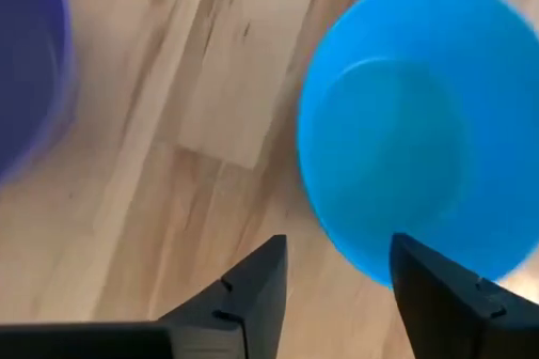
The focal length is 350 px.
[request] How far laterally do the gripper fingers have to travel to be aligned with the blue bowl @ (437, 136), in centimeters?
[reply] 5.3 centimeters to the right
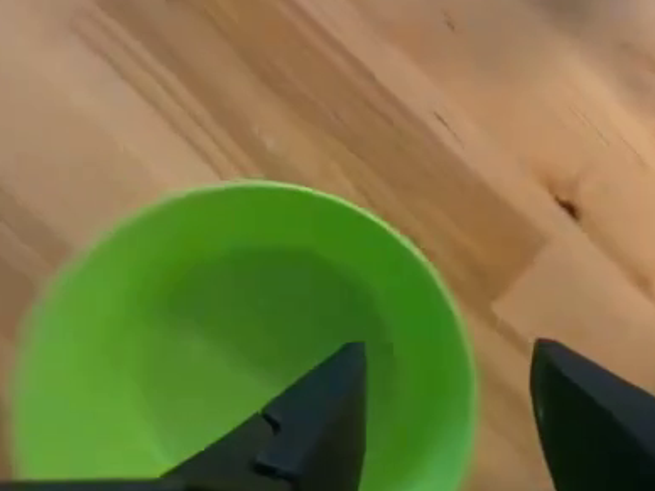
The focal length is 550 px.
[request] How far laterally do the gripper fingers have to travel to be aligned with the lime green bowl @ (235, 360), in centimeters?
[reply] 6.8 centimeters to the left
